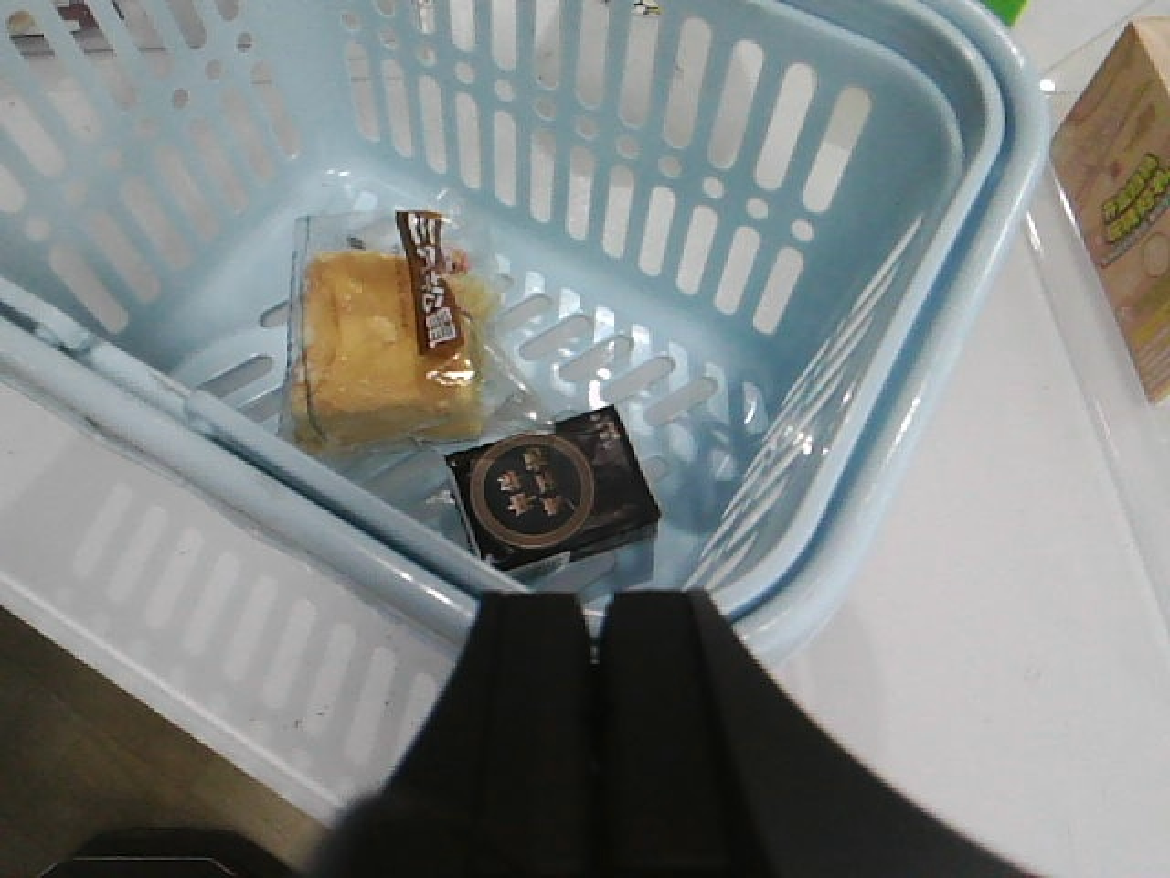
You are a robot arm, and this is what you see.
The tissue measures 7 cm across.
The blue basket sits 20 cm from the camera.
The scene depth at the bread is 36 cm.
